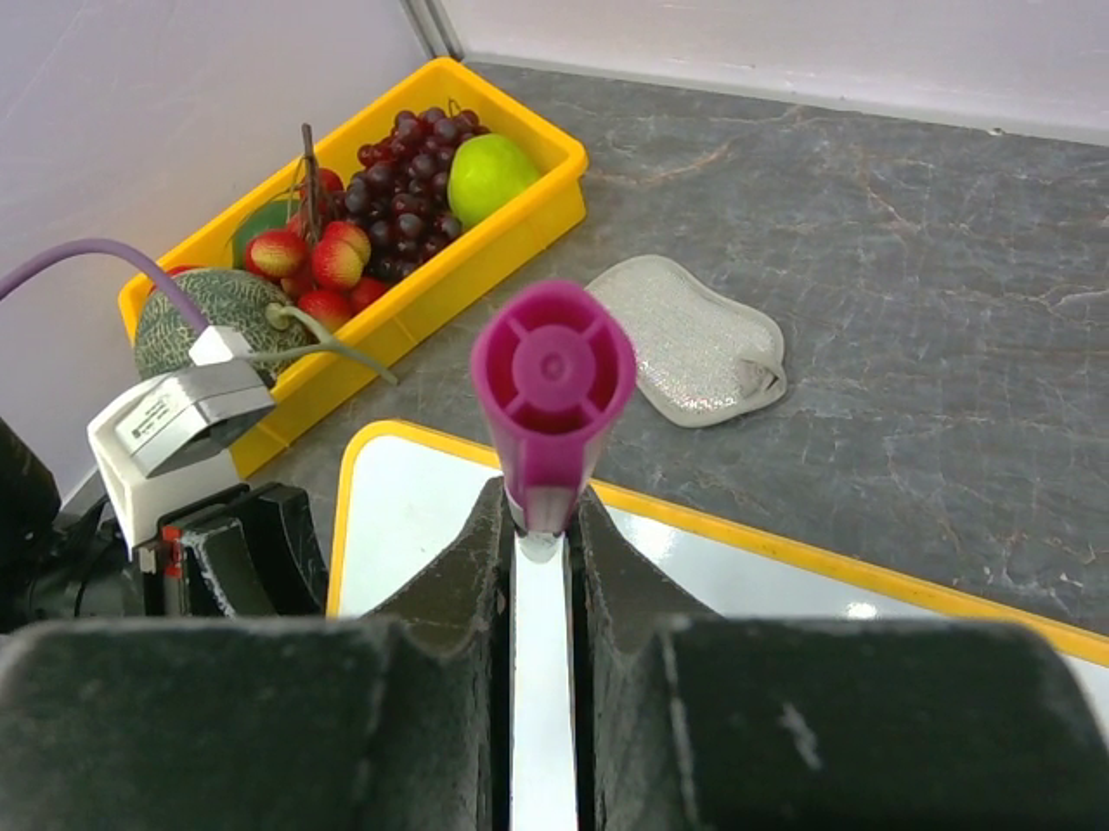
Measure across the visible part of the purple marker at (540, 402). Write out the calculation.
True span ≈ 1.4 cm
Edge pixels: (472, 369), (607, 435)
Span in pixels = √((607 - 472)² + (435 - 369)²) = 150 px
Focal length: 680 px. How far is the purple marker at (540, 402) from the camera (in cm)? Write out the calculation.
Distance = focal length · true span / span in pixels = 680 · 1.4 / 150 = 6.3 cm
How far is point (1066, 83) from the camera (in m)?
0.443
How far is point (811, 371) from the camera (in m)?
0.416
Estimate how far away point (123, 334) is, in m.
0.637
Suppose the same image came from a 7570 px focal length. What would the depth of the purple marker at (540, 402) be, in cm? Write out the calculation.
Distance = focal length · true span / span in pixels = 7570 · 1.4 / 150 = 70.7 cm
